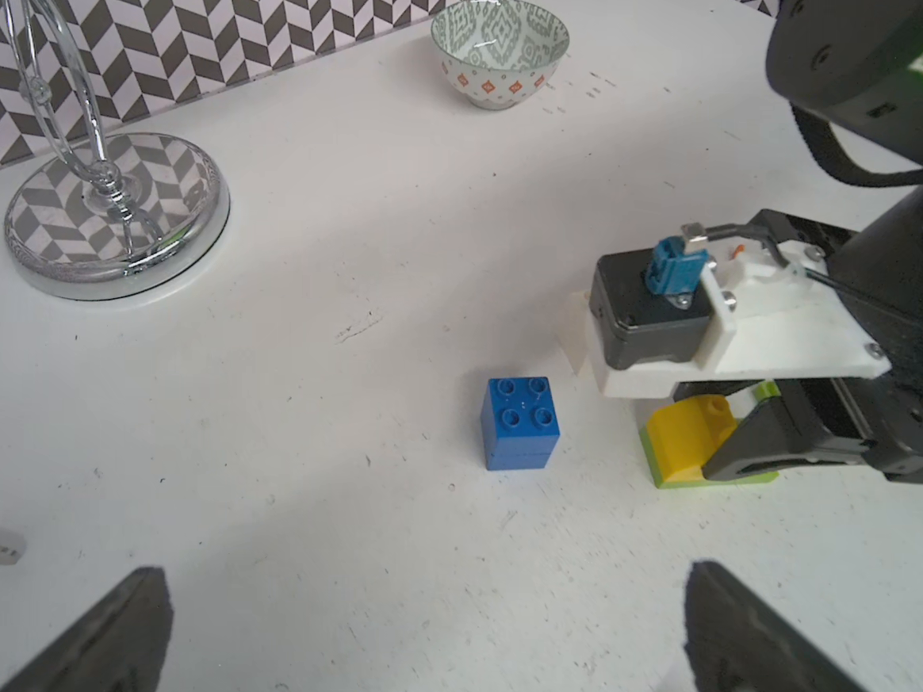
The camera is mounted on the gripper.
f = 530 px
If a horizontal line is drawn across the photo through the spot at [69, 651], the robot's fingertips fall above it.
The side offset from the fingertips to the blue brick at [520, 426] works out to 6.1 centimeters to the right.
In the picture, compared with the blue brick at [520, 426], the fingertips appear lower.
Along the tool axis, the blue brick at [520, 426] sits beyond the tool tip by 13.6 centimeters.
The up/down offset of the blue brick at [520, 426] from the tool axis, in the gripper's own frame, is 9.1 centimeters down.
